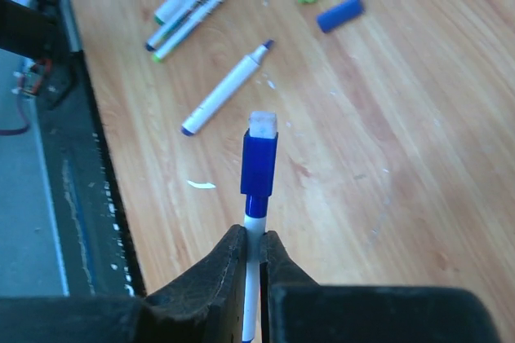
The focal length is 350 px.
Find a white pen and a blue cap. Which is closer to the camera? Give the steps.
White pen: pixel (244, 69), depth ~ 28.4 cm
Blue cap: pixel (337, 15), depth ~ 24.0 cm
Compare the depths: 24.0 < 28.4
Closer to the camera: blue cap
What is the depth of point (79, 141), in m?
0.43
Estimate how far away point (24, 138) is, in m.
0.52
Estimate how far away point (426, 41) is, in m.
0.21
